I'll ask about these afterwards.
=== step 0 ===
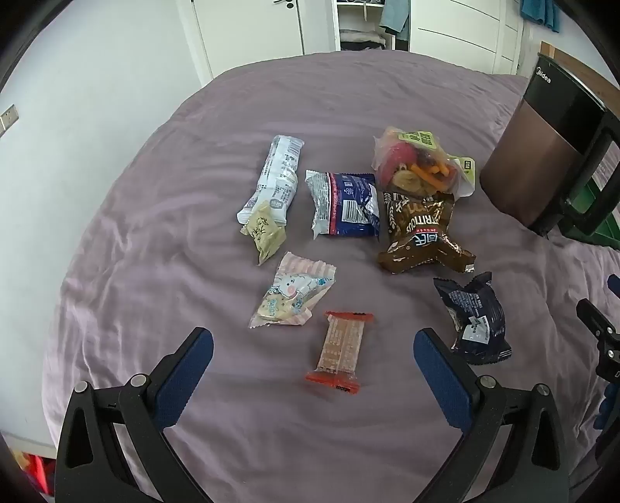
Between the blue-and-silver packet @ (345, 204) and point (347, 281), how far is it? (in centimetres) approx. 6.7 cm
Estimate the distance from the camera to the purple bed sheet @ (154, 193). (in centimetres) approx. 29.1 cm
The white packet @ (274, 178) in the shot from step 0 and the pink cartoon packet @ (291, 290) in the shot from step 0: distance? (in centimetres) approx. 13.9 cm
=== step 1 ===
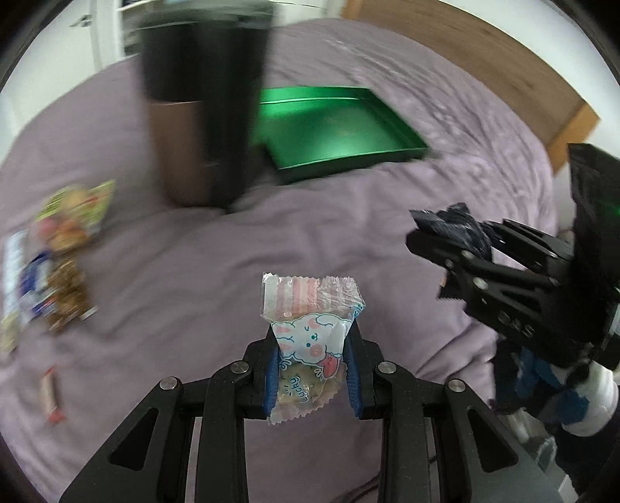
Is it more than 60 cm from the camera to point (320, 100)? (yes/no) no
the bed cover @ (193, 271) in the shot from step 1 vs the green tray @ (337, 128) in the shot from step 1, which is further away the green tray
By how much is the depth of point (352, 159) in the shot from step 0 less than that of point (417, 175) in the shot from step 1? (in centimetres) 4.2 cm
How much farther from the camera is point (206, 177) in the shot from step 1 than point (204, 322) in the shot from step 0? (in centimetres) 3.0 cm
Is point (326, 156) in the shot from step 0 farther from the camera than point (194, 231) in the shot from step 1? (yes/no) yes
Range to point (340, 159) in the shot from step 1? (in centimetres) approx. 29.4 cm
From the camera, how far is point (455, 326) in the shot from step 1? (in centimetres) approx. 20.6 cm
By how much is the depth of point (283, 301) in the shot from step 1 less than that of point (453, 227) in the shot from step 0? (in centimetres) 10.9 cm
